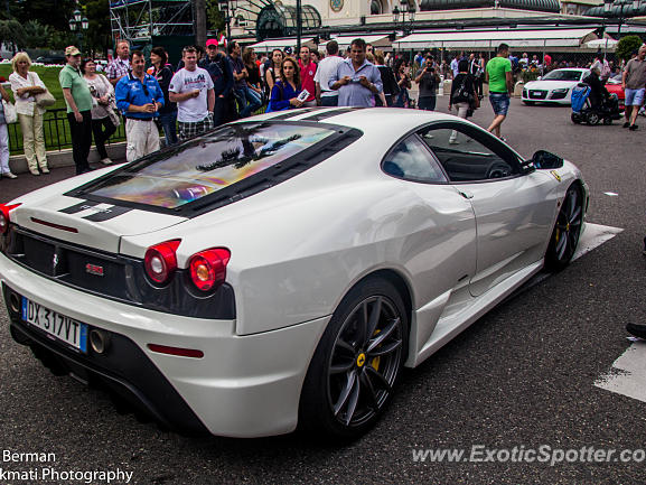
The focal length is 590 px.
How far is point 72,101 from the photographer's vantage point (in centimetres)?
807

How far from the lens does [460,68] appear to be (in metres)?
11.8

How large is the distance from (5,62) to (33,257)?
2405 inches

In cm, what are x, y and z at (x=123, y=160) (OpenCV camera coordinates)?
(-344, -141, 1011)

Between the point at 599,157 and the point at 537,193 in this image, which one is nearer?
the point at 537,193

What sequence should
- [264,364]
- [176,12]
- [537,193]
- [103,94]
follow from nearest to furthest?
1. [264,364]
2. [537,193]
3. [103,94]
4. [176,12]

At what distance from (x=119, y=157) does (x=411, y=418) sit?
870 cm

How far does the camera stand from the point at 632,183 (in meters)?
8.25

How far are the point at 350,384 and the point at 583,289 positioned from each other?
2.62 meters

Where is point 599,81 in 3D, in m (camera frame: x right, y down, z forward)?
(7.38, -4.30, 15.62)

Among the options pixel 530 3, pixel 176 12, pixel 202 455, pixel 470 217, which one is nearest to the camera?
pixel 202 455

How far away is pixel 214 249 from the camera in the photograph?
2.09m

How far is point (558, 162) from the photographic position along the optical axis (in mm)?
4236

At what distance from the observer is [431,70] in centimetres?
1200

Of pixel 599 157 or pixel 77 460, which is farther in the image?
pixel 599 157

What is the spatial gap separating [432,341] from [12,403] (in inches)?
83.1

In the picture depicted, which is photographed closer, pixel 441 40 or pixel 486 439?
pixel 486 439

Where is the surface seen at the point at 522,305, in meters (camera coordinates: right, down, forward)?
(1.40, 0.44, 4.10)

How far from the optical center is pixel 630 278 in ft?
15.1

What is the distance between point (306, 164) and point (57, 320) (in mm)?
1274

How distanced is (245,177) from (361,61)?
616cm

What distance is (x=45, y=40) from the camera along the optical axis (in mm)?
69968

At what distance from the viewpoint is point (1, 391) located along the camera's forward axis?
118 inches
